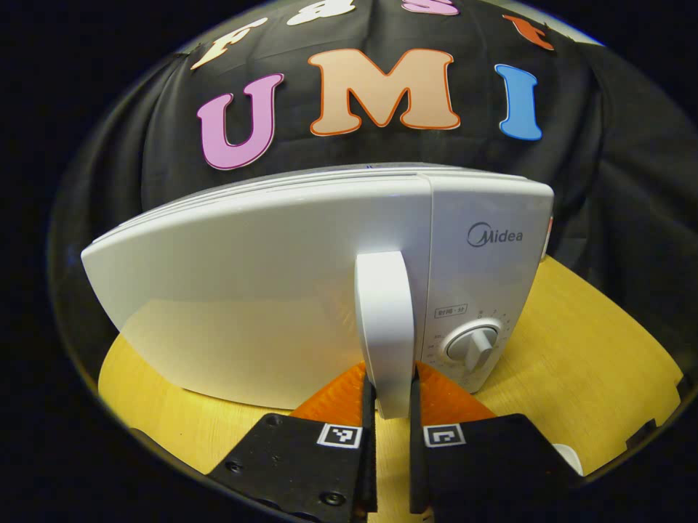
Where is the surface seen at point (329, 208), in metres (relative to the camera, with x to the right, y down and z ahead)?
(-0.008, -0.023, 0.090)

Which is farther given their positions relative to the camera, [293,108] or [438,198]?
[293,108]

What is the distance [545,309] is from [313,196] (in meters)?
0.40

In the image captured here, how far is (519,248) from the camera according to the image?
0.309ft

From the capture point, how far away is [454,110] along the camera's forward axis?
0.41 metres

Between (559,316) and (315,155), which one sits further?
(315,155)

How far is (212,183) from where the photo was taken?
0.58 metres

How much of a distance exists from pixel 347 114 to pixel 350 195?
1.664ft

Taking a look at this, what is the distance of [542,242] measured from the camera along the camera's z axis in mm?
92

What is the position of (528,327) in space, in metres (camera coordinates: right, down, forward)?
(0.257, 0.111, 0.253)

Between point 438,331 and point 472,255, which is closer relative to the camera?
point 472,255

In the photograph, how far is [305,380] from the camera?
15.4cm

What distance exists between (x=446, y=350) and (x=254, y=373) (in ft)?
0.48

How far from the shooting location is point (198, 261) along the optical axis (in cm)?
10.6

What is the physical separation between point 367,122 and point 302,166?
7.70 inches

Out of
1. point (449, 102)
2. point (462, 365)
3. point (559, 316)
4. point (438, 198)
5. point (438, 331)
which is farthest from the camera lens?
point (449, 102)

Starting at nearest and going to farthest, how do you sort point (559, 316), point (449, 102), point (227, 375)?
1. point (227, 375)
2. point (559, 316)
3. point (449, 102)

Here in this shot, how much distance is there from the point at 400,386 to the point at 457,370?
0.238 feet

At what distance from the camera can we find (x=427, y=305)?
11.0 cm

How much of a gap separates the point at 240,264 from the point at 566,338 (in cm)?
39.5

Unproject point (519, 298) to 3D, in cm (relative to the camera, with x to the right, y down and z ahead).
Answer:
(10.1, 2.5, 11.0)

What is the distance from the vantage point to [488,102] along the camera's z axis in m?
0.37

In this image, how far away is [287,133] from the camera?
0.49 metres
